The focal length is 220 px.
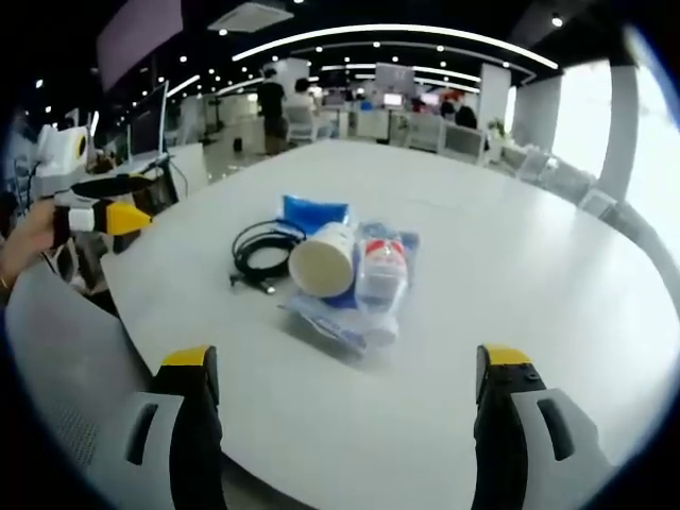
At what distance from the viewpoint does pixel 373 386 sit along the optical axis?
179 mm

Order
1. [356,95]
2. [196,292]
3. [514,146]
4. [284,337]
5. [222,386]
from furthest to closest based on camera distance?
1. [356,95]
2. [514,146]
3. [196,292]
4. [284,337]
5. [222,386]

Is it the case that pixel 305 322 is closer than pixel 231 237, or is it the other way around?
pixel 305 322

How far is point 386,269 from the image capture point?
219mm

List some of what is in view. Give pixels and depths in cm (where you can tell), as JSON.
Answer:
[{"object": "paper cup", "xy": [321, 260], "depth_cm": 23.4}, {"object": "crinkled plastic wrapper", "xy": [329, 319], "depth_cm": 22.9}, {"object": "coiled black cable", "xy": [260, 251]}, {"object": "clear plastic bottle", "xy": [380, 272]}, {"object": "blue packet", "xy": [311, 211], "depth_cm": 37.7}]

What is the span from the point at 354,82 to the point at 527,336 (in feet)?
18.237

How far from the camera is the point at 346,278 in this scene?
237 millimetres

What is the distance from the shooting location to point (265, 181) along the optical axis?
59.5 cm

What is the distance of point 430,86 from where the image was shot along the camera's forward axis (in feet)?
13.514

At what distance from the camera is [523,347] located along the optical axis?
19.1cm

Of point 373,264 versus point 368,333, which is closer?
point 368,333

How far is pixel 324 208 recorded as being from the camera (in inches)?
14.54

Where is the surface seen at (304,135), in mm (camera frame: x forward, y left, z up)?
(2658, 527, 1515)

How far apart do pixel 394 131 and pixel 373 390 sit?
12.058 ft

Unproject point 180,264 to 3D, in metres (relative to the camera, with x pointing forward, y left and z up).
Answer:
(0.306, 0.277, -0.023)

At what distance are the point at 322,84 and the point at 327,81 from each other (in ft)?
0.345

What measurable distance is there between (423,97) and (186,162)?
5260 millimetres

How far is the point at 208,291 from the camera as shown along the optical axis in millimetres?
265
